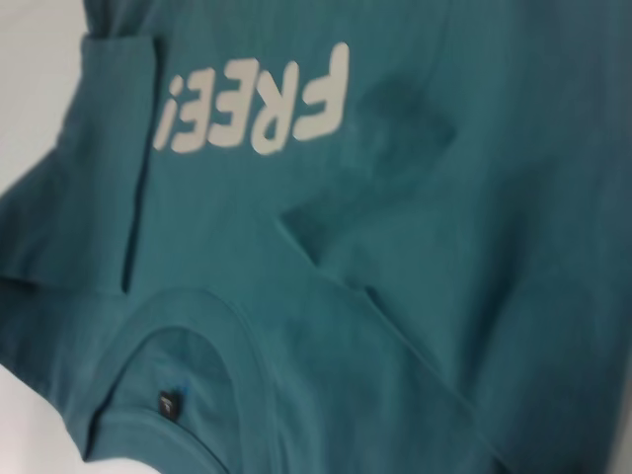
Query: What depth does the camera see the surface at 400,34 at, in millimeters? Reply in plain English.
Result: Depth: 277 mm.
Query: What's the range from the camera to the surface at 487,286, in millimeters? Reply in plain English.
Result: Approximately 203 mm.
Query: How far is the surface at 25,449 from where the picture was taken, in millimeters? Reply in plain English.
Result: I'd estimate 471 mm.
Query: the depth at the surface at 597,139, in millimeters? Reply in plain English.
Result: Its depth is about 194 mm.
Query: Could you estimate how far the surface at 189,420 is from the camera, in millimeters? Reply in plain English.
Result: I'd say 326 mm.
